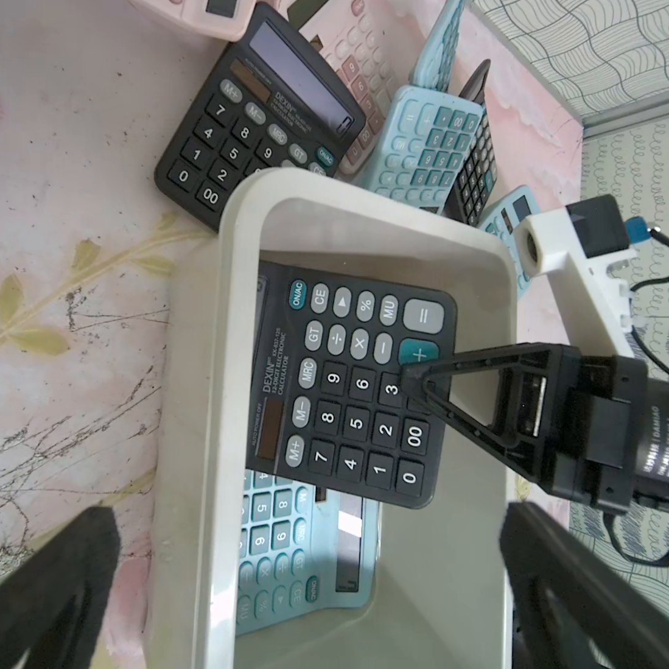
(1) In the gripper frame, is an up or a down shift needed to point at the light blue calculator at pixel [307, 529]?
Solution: down
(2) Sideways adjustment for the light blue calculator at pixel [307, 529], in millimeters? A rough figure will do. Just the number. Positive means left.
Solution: 2
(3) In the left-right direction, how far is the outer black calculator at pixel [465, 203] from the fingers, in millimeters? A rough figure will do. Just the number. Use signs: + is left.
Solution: -175
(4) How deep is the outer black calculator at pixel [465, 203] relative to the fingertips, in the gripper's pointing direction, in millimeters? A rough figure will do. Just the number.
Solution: 393
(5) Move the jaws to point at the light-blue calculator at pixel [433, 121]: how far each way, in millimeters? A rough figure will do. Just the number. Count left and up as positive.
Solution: -105, 55
